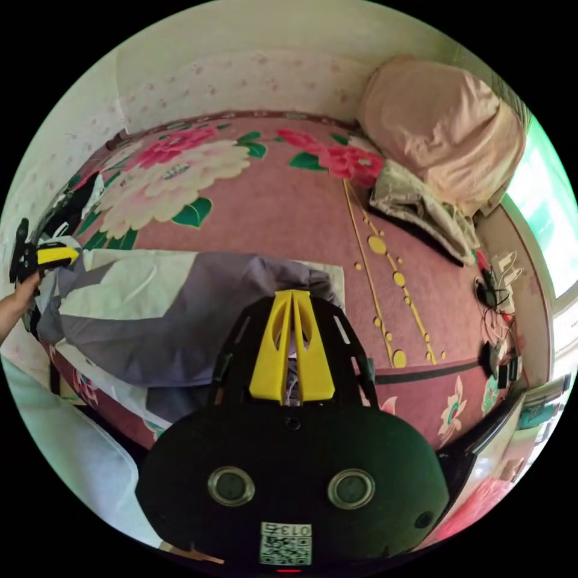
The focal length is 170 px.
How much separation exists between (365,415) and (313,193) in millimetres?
624

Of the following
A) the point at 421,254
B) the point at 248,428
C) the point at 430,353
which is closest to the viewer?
the point at 248,428

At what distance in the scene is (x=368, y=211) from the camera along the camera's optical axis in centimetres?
54.1

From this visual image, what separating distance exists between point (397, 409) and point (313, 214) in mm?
594

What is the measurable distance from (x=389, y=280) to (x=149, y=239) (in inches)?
27.81

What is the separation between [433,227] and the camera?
46.4cm

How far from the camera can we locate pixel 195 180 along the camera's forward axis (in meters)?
0.494

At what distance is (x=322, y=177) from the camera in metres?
0.587

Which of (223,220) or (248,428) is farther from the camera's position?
(223,220)

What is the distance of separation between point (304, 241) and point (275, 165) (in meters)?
0.427

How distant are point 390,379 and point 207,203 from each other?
70.4 cm

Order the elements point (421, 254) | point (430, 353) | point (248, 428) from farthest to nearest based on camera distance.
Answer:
point (421, 254) → point (430, 353) → point (248, 428)

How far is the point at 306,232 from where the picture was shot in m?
0.446

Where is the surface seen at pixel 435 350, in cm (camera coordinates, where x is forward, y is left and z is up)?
(36.3, -42.5, -17.0)

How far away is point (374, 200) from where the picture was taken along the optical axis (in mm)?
509

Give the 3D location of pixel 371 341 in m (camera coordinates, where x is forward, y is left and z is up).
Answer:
(0.363, -0.193, -0.115)

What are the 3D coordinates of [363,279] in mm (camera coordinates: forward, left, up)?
(423, -196, 36)

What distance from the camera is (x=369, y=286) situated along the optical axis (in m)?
0.417

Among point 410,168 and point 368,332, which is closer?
point 368,332

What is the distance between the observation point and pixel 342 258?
43.3cm

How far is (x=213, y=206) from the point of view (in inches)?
17.24

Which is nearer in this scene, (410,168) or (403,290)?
(403,290)

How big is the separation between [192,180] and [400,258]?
797mm
